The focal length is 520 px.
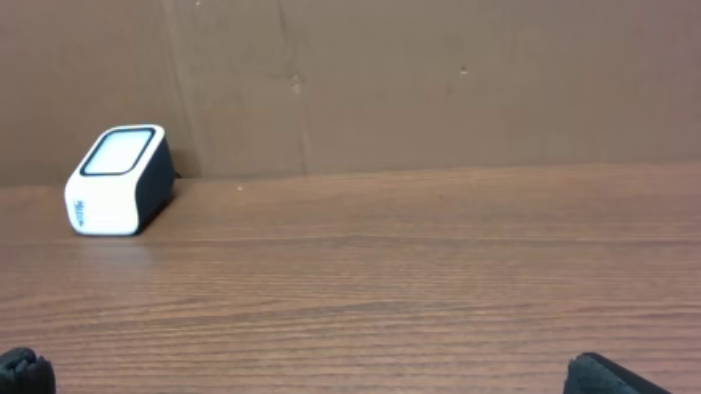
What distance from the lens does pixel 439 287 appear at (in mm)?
423

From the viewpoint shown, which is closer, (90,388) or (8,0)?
(90,388)

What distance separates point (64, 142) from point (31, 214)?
0.121 m

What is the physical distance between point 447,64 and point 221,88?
0.275 metres

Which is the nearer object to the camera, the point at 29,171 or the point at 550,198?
the point at 550,198

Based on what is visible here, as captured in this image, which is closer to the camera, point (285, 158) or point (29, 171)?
point (285, 158)

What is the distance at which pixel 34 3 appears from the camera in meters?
0.624

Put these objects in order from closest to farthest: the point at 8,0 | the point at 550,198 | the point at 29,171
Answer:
the point at 550,198 → the point at 8,0 → the point at 29,171

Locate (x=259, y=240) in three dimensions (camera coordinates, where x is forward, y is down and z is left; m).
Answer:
(0.522, 0.044, 0.093)

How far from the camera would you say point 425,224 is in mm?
519

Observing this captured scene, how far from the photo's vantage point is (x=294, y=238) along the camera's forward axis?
1.701 feet

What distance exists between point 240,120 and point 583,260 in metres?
0.421

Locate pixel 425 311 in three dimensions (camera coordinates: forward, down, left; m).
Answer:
(0.397, 0.087, -0.056)

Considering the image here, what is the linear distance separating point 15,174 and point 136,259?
0.392 meters

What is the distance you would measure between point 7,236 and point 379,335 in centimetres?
48.4

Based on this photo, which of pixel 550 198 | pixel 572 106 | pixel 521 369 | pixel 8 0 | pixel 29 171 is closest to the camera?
pixel 521 369

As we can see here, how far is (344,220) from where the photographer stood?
1.781 ft

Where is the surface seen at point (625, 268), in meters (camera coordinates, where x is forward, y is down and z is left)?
(0.422, 0.057, -0.216)

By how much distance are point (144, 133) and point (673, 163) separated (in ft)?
1.964

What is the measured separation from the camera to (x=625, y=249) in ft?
1.466

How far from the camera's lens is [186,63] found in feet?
2.057

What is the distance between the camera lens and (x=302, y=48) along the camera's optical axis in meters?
0.596

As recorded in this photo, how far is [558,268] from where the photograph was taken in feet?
1.418
